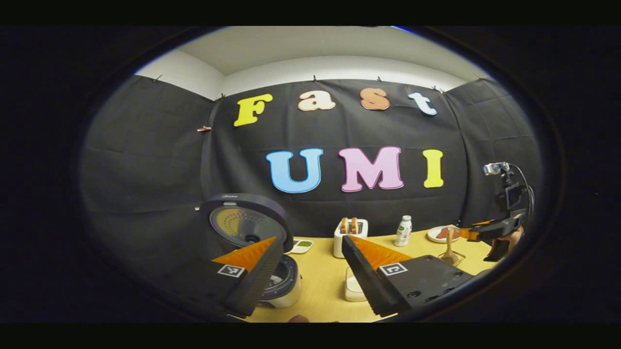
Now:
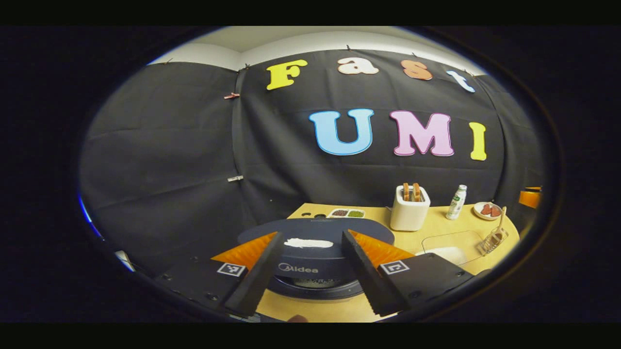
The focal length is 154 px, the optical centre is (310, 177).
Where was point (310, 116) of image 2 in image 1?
[267, 156]
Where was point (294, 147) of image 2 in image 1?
[252, 183]
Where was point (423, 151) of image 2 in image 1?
[370, 186]
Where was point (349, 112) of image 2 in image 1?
[301, 152]
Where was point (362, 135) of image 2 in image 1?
[311, 174]
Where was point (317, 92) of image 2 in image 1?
[275, 131]
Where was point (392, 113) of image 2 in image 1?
[340, 151]
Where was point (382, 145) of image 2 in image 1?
[330, 183]
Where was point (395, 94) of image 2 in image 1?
[346, 130]
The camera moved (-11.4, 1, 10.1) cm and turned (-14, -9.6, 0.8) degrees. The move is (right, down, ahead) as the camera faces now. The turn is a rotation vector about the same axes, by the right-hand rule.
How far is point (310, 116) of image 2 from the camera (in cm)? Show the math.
In image 1: (267, 156)
Lens distortion: too large to triangulate
Depth by eye ≈ 77.8 cm
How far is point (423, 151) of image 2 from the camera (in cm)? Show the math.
In image 1: (370, 186)
Lens distortion: too large to triangulate
Depth by eye ≈ 63.5 cm
